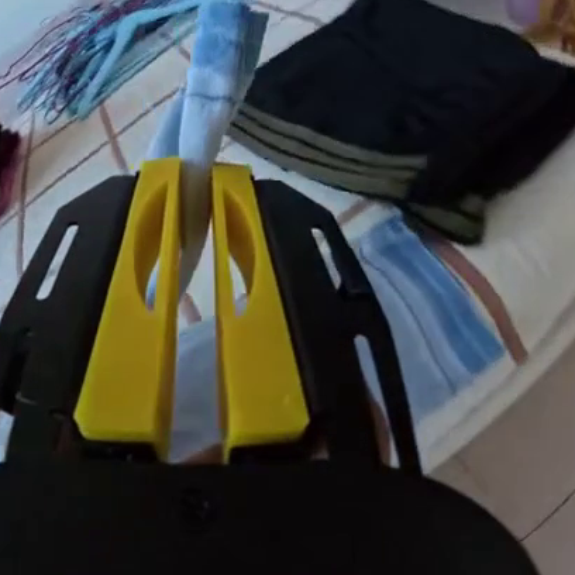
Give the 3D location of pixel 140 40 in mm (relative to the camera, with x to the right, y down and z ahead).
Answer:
(-316, -552, 725)

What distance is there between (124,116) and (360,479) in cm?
67.5

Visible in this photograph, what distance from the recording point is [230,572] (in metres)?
0.045

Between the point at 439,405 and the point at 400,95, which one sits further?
the point at 400,95

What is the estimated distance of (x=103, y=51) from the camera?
0.708 metres

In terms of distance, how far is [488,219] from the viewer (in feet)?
0.958

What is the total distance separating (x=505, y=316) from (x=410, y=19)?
0.382 m

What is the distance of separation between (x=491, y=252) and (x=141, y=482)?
0.972 feet

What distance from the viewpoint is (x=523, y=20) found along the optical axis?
46.73 inches

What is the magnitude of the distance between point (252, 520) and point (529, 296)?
29.0 cm

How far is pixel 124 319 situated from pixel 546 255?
310mm

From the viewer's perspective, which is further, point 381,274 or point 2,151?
point 2,151

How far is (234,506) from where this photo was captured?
51 mm

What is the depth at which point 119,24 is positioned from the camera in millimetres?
711

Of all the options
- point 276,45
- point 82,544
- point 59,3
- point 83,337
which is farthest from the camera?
point 59,3

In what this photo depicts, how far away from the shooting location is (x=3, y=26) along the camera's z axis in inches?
56.45

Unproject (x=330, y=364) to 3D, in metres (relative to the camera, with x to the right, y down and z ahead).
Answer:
(0.008, 0.015, 0.075)

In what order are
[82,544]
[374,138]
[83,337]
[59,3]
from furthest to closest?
[59,3] → [374,138] → [83,337] → [82,544]

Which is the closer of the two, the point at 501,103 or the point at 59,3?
the point at 501,103

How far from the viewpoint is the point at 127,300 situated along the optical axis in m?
0.076

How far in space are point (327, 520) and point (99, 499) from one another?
0.104 ft

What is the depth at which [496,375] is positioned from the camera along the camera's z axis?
267 millimetres

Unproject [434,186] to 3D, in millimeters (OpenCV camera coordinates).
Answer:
(109, -69, 275)
